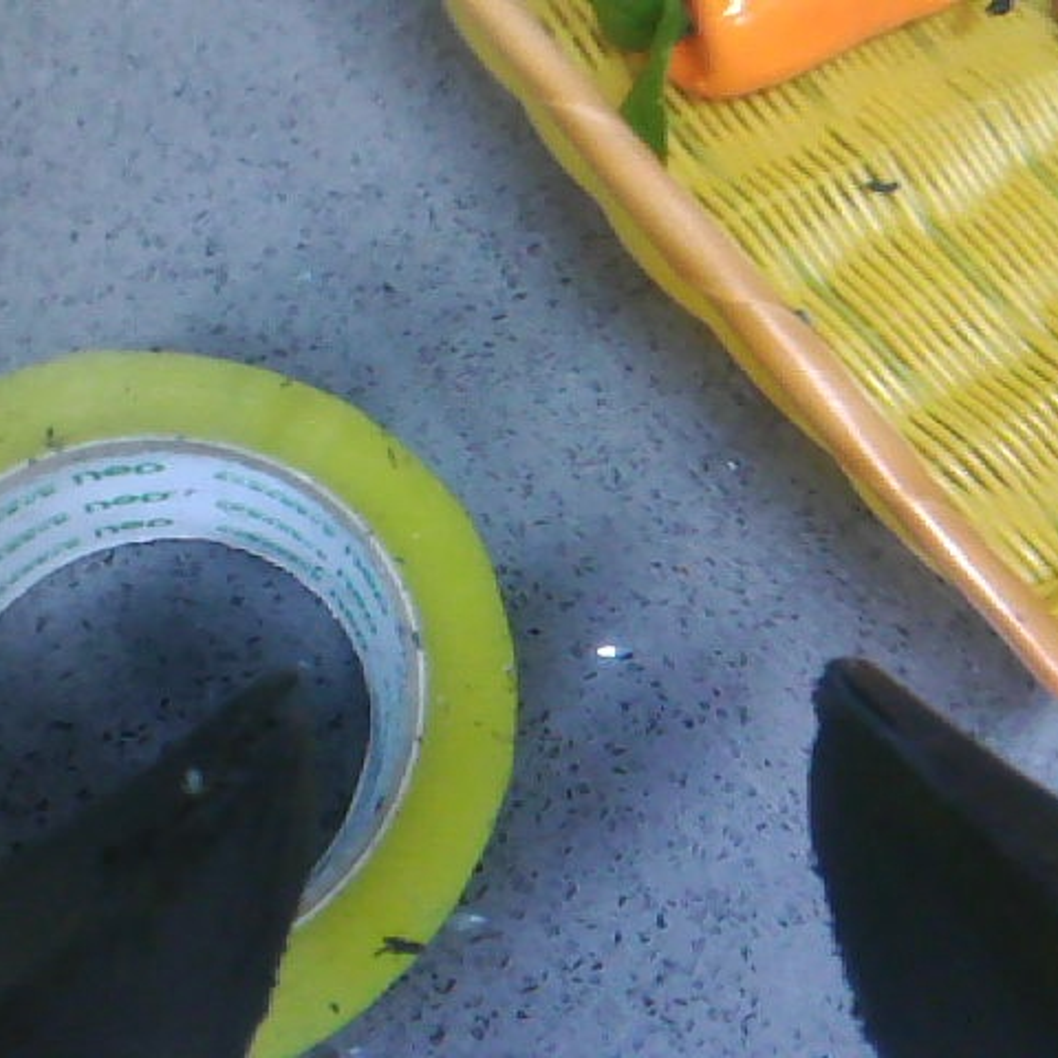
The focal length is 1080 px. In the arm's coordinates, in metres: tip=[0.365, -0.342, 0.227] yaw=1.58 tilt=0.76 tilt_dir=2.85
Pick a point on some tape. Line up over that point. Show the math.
Tape: at (84, 452)
Spot straight below the gripper: (447, 822)
Offset right in the image ≈ -0.061 m
Offset up in the image ≈ 0.054 m
Image right, in the arm's axes = (cos(yaw), sin(yaw)) = (cos(1.58), sin(1.58)) = (-0.009, 1.000)
Image up, in the arm's axes = (-sin(yaw), cos(yaw)) = (-1.000, -0.009)
Move = offset right × image right + offset up × image up = -0.061 × (-0.009, 1.000) + 0.054 × (-1.000, -0.009) = (-0.053, -0.061) m
Goal = tip + move = (0.365, -0.342) + (-0.053, -0.061) = (0.312, -0.403) m
Distance to move = √((-0.053)² + (-0.061)²) = 0.081 m
Already lined up (within 0.02 m)? 0.081 ≥ 0.02, so no
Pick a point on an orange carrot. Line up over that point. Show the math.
Orange carrot: at (746, 45)
Spot straight below the gripper: (447, 822)
Offset right in the image ≈ 0.064 m
Offset up in the image ≈ 0.180 m
Image right, in the arm's axes = (cos(yaw), sin(yaw)) = (cos(1.58), sin(1.58)) = (-0.009, 1.000)
Image up, in the arm's axes = (-sin(yaw), cos(yaw)) = (-1.000, -0.009)
Move = offset right × image right + offset up × image up = 0.064 × (-0.009, 1.000) + 0.180 × (-1.000, -0.009) = (-0.181, 0.062) m
Goal = tip + move = (0.365, -0.342) + (-0.181, 0.062) = (0.184, -0.280) m
Distance to move = √((-0.181)² + 0.062²) = 0.191 m
Already lined up (within 0.02 m)? 0.191 ≥ 0.02, so no
